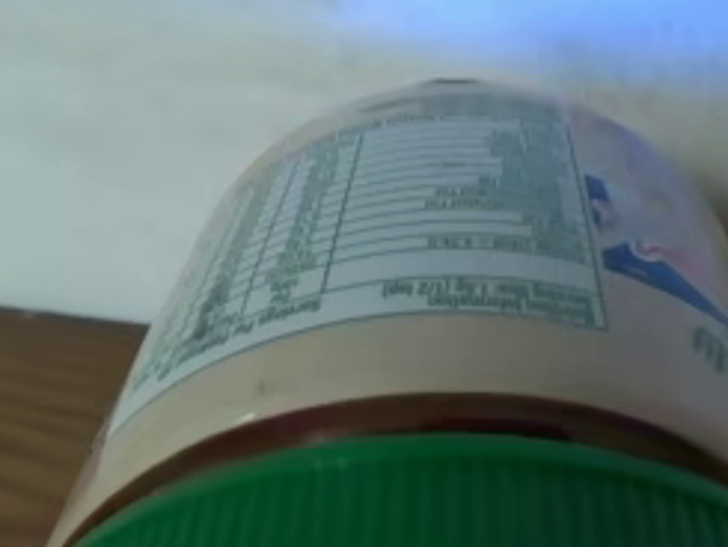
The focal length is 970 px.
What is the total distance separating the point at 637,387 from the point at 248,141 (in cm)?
18.4

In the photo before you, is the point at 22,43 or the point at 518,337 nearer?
the point at 518,337

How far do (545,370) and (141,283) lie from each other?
0.840 ft

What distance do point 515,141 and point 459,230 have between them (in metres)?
0.019

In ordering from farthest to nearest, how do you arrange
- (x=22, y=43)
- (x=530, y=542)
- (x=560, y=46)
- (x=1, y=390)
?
1. (x=1, y=390)
2. (x=22, y=43)
3. (x=560, y=46)
4. (x=530, y=542)

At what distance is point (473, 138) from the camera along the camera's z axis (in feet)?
0.319

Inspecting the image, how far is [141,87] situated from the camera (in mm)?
237

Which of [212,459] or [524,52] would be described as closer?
[212,459]

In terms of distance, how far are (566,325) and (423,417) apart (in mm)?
15

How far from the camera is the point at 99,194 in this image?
0.277m

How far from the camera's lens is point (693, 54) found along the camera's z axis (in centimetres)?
18.3

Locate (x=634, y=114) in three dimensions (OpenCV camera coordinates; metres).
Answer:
(0.057, -0.033, 0.199)

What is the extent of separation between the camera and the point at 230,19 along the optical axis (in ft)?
0.693

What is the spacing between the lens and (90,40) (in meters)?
0.229

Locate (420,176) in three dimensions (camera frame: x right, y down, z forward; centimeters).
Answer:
(0.5, -0.9, 9.0)

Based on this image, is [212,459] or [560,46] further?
[560,46]

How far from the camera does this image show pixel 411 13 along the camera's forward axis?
7.69 inches

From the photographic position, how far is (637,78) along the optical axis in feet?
0.627

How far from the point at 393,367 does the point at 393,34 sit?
0.144 meters

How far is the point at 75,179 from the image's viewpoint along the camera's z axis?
0.897ft

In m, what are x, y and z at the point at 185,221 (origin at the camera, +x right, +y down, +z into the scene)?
(-0.049, -0.015, 0.276)

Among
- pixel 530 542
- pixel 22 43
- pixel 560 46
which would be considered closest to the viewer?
pixel 530 542

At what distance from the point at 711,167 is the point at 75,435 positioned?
0.677ft
